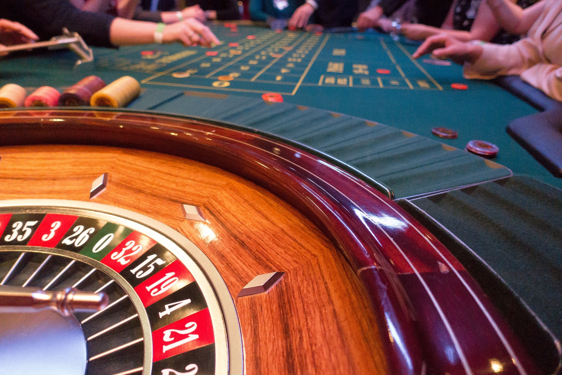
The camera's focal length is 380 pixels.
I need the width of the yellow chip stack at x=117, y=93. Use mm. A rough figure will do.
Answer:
34 mm
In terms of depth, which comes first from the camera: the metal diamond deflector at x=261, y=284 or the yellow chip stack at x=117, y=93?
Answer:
The metal diamond deflector
